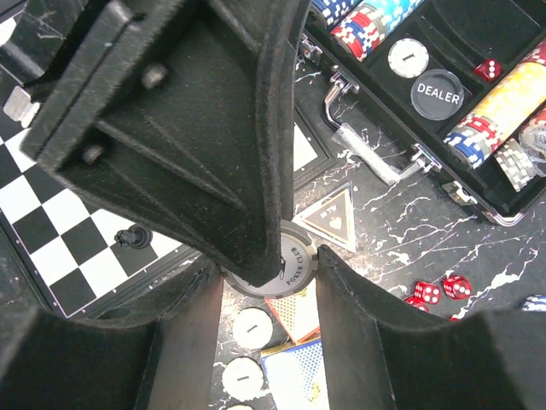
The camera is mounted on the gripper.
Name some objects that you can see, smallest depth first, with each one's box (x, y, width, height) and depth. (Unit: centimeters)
1. poker chip stack: [444, 40, 102, 129]; 28.8 cm
2. poker chip stack: [495, 139, 42, 53]; 29.0 cm
3. poker chip stack: [331, 0, 92, 62]; 29.5 cm
4. red dice: [444, 276, 28, 24]; 30.9 cm
5. red dice: [414, 282, 26, 23]; 30.9 cm
6. red dice: [474, 59, 28, 23]; 31.1 cm
7. black and white chessboard: [0, 111, 191, 206]; 32.0 cm
8. white round button: [222, 357, 42, 44]; 32.4 cm
9. clear dealer button: [411, 69, 53, 51]; 32.5 cm
10. white round button: [233, 308, 40, 41]; 32.6 cm
11. white round button: [388, 38, 41, 41]; 33.0 cm

